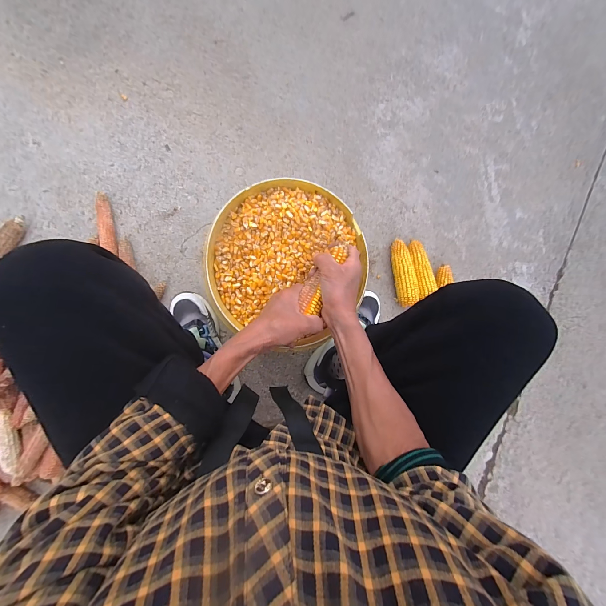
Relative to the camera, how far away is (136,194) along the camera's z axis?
650 millimetres

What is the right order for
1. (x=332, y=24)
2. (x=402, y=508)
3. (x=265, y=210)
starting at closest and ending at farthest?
(x=402, y=508), (x=265, y=210), (x=332, y=24)

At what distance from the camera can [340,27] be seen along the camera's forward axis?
2.467 ft

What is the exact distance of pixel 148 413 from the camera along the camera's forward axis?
265mm

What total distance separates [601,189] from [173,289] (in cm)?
124.5

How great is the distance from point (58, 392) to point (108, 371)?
0.05m

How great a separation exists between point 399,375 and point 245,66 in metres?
0.83

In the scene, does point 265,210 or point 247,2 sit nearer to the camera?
point 265,210

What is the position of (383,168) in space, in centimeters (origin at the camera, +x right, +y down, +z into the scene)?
(21.5, -36.1, 74.2)

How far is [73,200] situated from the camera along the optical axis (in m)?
0.63

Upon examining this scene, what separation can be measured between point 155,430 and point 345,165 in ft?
2.33

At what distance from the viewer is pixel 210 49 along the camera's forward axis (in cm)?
71.3

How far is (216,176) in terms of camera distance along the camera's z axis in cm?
68.0

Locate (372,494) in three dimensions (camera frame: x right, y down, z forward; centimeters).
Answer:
(5.2, 14.2, 20.6)

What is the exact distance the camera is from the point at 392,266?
70.7cm

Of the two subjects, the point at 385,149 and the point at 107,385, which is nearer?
the point at 107,385

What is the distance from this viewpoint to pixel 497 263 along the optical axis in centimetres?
77.3

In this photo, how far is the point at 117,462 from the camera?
233 millimetres

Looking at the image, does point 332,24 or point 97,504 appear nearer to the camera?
point 97,504

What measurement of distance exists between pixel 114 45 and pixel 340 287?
84.0cm

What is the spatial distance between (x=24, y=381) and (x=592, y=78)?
1.49m

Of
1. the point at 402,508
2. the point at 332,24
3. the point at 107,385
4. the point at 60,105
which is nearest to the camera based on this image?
the point at 402,508

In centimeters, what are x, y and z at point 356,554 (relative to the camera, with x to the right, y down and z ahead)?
(3.2, 15.2, 16.8)
